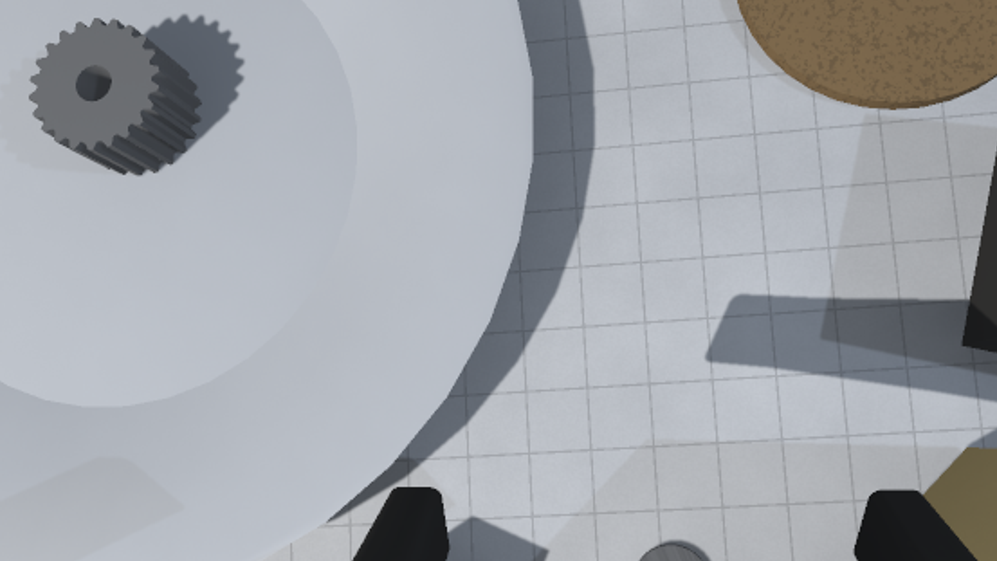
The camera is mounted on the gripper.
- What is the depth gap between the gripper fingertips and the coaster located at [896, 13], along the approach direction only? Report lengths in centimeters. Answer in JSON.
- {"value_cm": 12.8}
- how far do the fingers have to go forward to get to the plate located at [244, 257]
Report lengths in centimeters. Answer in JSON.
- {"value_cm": 9.7}
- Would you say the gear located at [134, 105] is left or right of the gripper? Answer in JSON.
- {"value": "left"}
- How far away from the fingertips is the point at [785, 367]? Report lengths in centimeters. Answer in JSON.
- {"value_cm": 8.8}
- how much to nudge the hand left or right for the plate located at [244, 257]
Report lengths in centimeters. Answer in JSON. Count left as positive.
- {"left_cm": 11.4}
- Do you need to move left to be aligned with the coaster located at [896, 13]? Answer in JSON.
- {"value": false}
